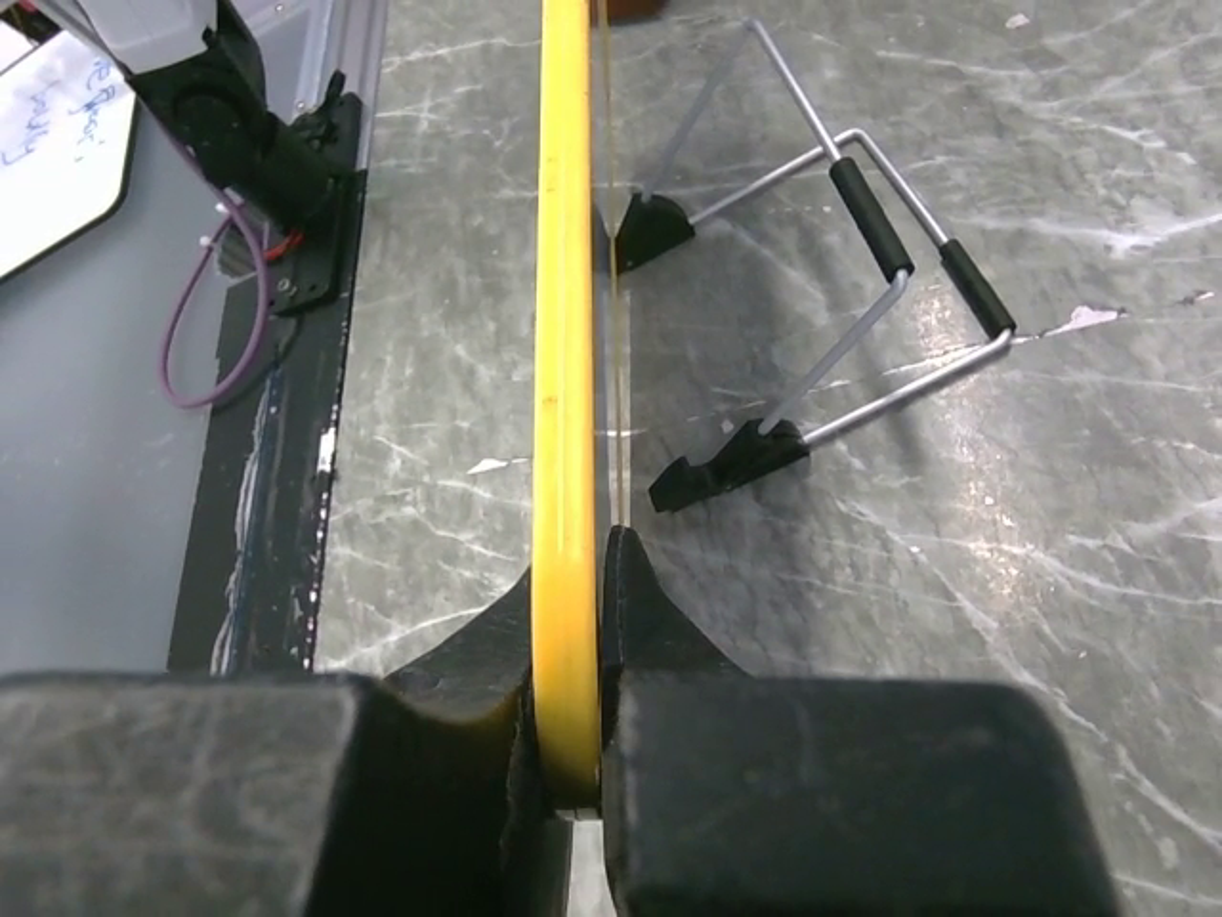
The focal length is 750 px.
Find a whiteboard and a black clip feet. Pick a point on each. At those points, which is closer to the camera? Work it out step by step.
Whiteboard: pixel (65, 100), depth ≈ 83.3 cm
Black clip feet: pixel (753, 453), depth ≈ 34.5 cm
Depths: 34.5 < 83.3
Closer: black clip feet
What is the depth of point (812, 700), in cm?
3.4
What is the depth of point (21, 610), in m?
0.553
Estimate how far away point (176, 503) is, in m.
0.520
